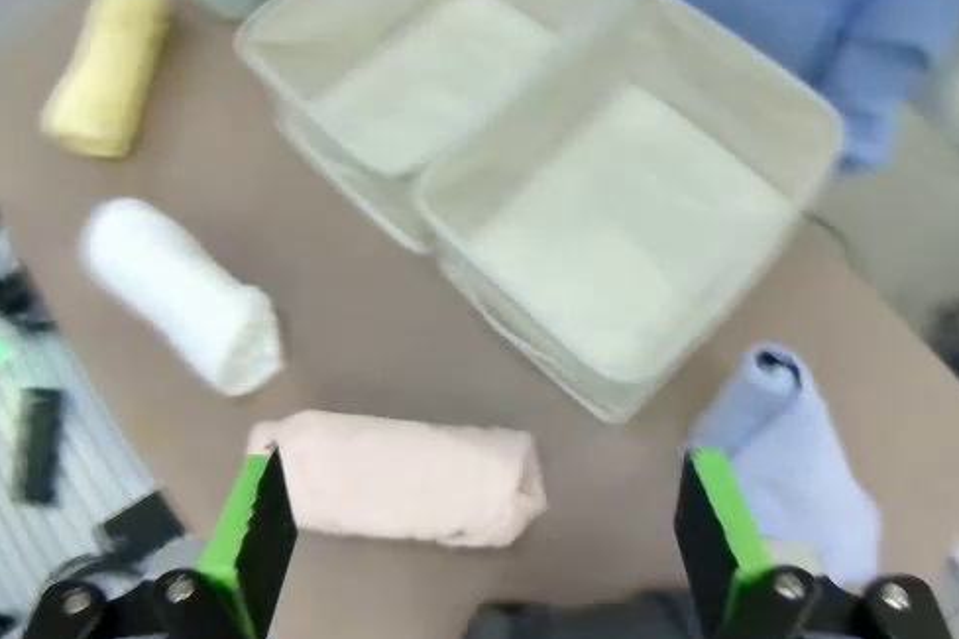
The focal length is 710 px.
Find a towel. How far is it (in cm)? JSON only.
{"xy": [382, 478], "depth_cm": 50.9}
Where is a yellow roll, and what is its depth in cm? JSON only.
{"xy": [95, 109], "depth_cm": 65.5}
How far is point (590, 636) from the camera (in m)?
0.46
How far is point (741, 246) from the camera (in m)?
0.62
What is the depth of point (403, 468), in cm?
51.0
